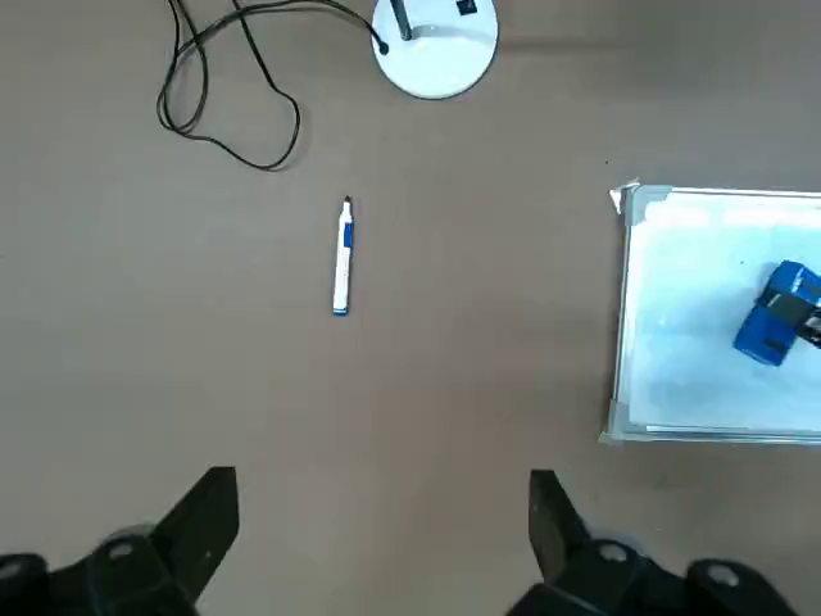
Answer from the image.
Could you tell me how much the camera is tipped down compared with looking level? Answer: 85°
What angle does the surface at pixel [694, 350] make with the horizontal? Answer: 1°
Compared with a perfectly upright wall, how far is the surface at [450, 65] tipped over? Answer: 86°
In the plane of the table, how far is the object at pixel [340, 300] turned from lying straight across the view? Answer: 85°
